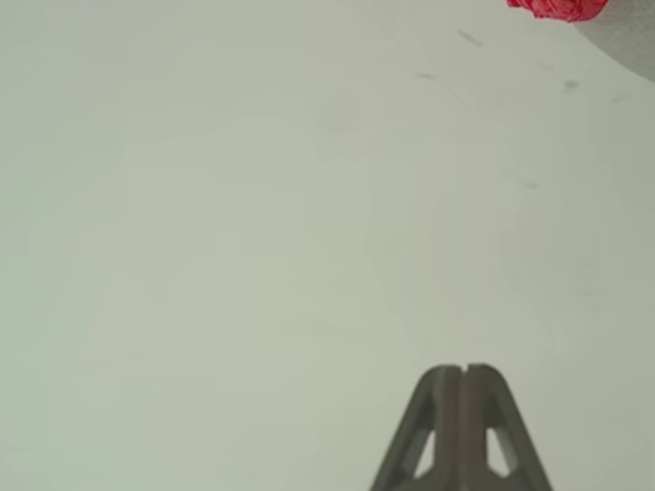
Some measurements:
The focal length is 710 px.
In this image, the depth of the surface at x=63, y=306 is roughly 67.8 cm.
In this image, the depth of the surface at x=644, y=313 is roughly 65.6 cm.
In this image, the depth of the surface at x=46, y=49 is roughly 61.9 cm.
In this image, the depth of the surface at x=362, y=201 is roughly 64.0 cm.
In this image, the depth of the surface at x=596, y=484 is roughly 71.3 cm.
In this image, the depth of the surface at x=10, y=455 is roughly 72.3 cm.
